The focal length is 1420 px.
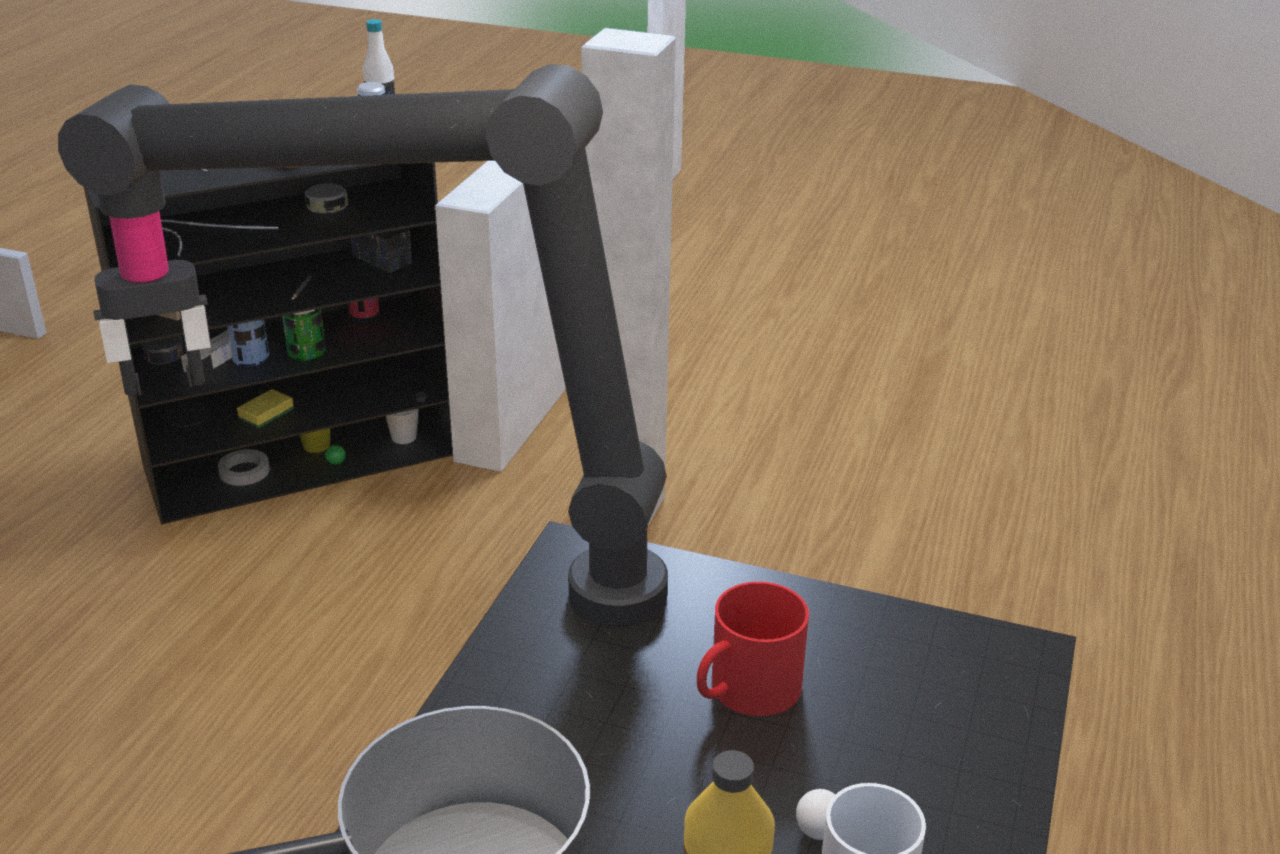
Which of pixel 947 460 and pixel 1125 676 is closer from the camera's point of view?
pixel 1125 676

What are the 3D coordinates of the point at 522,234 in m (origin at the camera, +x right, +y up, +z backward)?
(-0.250, 0.410, -3.026)

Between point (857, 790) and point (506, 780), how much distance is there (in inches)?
12.18

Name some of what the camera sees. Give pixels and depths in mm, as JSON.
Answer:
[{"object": "ball", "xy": [813, 812], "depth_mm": 1225}]

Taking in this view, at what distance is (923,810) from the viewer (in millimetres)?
1277

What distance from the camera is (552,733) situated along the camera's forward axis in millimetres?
1197

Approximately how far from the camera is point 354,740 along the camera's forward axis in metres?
2.47

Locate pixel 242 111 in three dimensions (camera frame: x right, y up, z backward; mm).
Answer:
(-369, 293, -1317)

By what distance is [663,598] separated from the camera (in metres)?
1.50

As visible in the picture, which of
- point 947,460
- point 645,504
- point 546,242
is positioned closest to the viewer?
point 546,242

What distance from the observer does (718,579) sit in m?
1.55

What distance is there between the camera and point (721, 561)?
1.58m

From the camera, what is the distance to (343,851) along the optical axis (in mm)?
1093

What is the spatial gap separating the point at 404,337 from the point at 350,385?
0.662 feet

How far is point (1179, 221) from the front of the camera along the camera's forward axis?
4372 mm

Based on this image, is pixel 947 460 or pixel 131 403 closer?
pixel 131 403

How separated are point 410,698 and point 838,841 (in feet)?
5.09

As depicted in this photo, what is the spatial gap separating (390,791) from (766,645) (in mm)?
366
